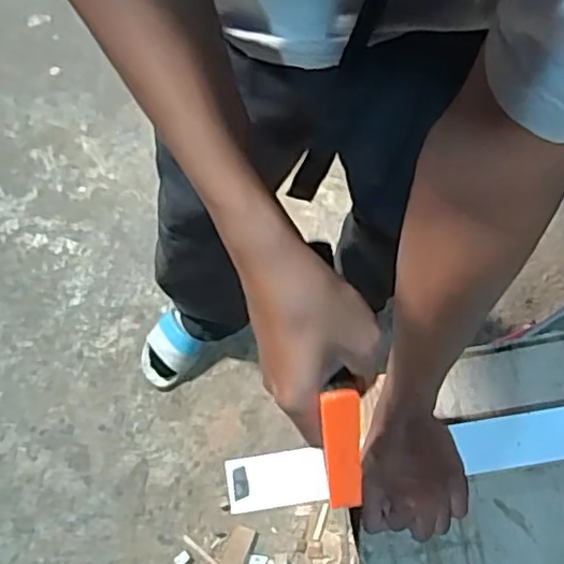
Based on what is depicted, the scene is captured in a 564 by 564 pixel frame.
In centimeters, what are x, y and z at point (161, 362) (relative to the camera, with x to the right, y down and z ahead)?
(-23.3, 16.0, 130.8)

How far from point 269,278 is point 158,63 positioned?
0.403 ft

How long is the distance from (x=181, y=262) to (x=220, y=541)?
60.4cm

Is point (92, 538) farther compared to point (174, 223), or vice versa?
point (92, 538)

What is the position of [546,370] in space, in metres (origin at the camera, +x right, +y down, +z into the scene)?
(0.255, 0.084, 0.609)

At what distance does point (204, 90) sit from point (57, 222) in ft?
3.776

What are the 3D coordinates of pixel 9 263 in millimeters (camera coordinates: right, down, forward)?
(-550, -31, 1416)

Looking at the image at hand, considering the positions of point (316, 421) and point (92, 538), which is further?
point (92, 538)

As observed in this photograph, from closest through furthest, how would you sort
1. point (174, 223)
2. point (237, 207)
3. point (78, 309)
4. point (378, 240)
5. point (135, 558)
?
point (237, 207)
point (378, 240)
point (174, 223)
point (135, 558)
point (78, 309)

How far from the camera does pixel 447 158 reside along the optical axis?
0.337 metres

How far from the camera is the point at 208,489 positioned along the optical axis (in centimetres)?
125.8

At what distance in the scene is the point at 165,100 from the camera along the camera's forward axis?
1.195 feet

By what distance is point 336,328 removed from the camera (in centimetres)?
36.2

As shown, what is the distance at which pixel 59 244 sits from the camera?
1419 mm

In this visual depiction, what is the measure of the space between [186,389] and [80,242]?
38.0 centimetres

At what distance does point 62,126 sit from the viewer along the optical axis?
1.505 meters

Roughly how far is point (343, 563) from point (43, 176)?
3.277ft

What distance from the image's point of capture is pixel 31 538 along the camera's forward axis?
4.066ft

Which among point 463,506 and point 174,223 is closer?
point 463,506

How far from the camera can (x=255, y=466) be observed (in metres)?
0.583

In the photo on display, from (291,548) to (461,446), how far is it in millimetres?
741

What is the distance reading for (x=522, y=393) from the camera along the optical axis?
605 mm

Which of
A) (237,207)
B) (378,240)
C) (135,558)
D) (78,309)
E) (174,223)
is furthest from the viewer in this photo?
(78,309)
